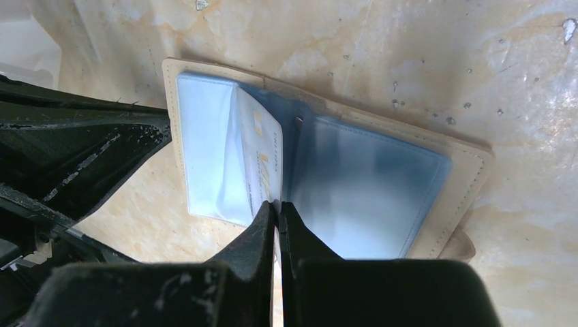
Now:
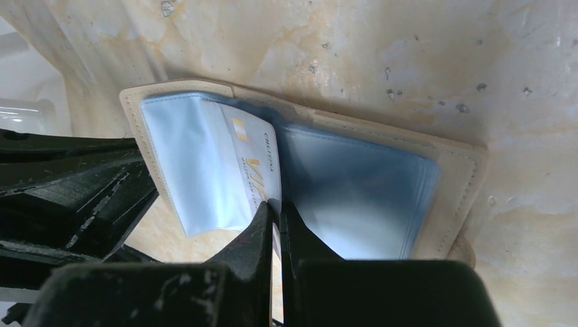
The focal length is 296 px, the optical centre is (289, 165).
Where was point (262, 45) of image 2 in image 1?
[288, 49]
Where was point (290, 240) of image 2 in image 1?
on the gripper
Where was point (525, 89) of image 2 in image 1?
[499, 110]
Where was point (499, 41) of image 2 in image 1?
[485, 72]
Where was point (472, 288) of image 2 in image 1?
on the gripper
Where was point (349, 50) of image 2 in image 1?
[366, 63]
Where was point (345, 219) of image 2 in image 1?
[339, 209]
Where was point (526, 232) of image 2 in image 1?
[487, 227]
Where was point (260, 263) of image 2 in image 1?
on the gripper
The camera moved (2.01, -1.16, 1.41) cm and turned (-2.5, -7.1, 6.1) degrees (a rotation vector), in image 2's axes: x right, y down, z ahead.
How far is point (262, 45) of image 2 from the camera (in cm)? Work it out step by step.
Match in image 1: (288, 49)
Lens distortion: small
With the camera's turn undone = (288, 49) rotated by (2.5, 7.1, -6.1) degrees = (312, 32)
Parallax in x = 312 - 262 = 50 px
Pixels from centre = 312 - 289 = 23 px
Depth = (focal length · move right - pixels from centre · move ahead) / parallax = (296 · 2.01 - 23 · 1.41) / 50 = (594.96 - 32.43) / 50 = 562.53 / 50 = 11.3 cm
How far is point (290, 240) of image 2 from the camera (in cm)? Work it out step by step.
Match in image 1: it moves with the camera, so can't triangulate
Depth by eye ≈ 9.2 cm
